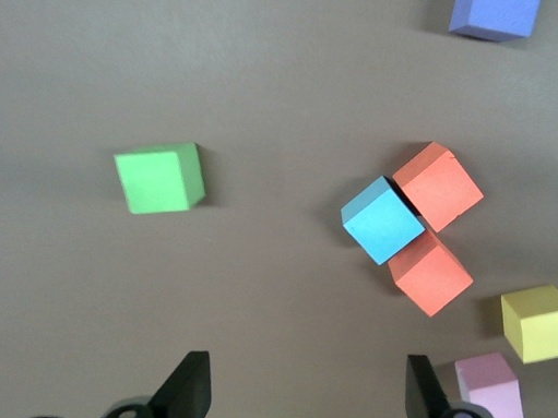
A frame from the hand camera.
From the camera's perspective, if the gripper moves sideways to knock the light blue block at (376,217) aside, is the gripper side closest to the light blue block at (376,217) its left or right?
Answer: Right
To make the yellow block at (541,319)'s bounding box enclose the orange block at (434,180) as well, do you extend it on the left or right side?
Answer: Left
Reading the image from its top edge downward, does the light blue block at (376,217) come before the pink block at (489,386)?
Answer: Yes
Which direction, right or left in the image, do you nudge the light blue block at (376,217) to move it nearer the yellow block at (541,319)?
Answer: Right
